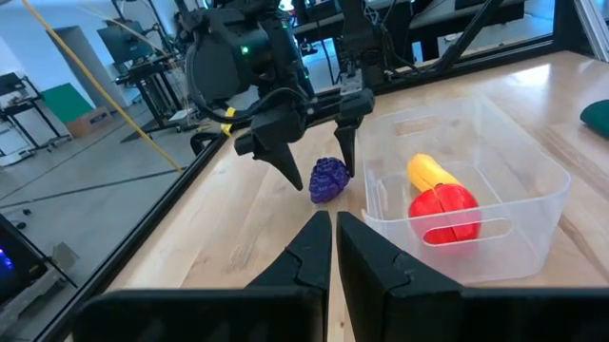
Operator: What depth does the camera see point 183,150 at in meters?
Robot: around 3.25 m
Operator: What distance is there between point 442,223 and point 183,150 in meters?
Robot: around 3.36 m
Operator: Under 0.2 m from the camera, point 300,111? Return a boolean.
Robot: false
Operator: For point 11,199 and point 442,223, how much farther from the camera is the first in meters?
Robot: around 3.36 m
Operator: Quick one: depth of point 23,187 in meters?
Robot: around 3.83 m
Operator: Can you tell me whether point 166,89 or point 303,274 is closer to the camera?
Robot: point 303,274
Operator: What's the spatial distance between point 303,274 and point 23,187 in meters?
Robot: around 5.18 m
